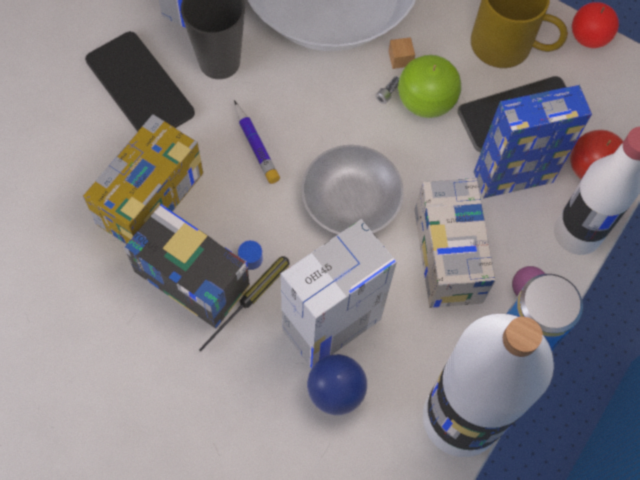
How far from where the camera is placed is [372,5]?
1271mm

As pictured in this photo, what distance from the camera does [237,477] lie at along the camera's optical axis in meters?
1.023

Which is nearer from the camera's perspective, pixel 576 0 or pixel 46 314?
pixel 46 314

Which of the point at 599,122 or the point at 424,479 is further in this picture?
the point at 599,122

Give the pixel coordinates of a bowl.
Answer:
(352, 188)

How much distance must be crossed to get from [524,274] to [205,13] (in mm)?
510

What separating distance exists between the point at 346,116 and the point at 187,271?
1.035ft

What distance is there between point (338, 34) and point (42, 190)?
1.425 ft

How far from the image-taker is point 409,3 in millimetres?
1232

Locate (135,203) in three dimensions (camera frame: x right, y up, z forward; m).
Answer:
(-0.208, 0.041, 1.060)

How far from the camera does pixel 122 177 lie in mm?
1073

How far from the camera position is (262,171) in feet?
3.844

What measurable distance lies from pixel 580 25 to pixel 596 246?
30.4 cm

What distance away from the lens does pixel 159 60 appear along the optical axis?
1232 millimetres

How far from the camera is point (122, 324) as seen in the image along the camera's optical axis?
1088 mm

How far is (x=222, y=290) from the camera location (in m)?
1.026

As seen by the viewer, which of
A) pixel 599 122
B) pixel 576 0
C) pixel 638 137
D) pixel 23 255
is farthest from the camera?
pixel 576 0

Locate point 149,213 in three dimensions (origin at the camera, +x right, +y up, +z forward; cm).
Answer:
(-19.7, 3.1, 108.4)
